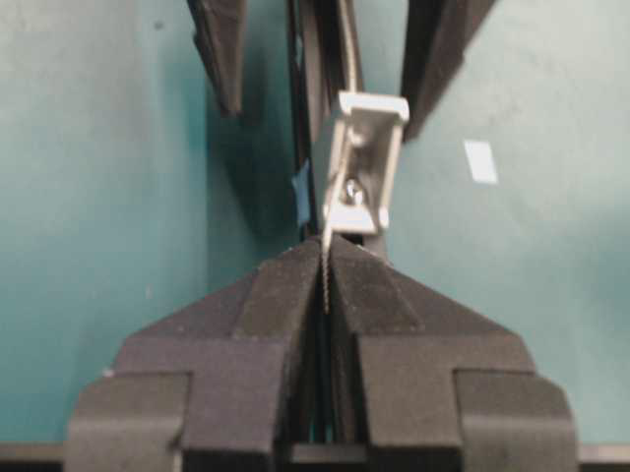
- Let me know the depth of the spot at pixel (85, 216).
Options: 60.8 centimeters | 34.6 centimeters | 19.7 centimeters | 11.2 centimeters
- 19.7 centimeters
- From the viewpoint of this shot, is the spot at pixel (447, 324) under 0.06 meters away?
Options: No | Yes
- No
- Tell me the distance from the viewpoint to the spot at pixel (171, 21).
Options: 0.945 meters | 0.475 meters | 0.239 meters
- 0.239 meters
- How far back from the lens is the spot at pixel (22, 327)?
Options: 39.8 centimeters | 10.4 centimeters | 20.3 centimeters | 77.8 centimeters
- 10.4 centimeters
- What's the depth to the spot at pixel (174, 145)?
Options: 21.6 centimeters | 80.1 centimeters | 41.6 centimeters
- 21.6 centimeters
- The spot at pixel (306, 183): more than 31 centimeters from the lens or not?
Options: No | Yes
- No
